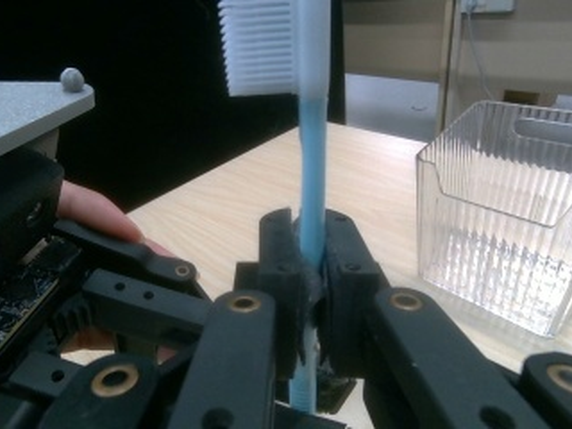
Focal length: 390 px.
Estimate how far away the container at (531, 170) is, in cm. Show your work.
True size ≈ 14.2 cm
Opposite edges: (465, 299), (559, 112)
Size in the image = sqrt((559 - 465)^2 + (299 - 112)^2) = 209 px
Distance = focal length * true size / size in the image = 390 * 14.2 / 209 = 26.5 cm
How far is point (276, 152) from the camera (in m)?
0.545
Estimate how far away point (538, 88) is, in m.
1.377
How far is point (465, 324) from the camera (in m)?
0.266
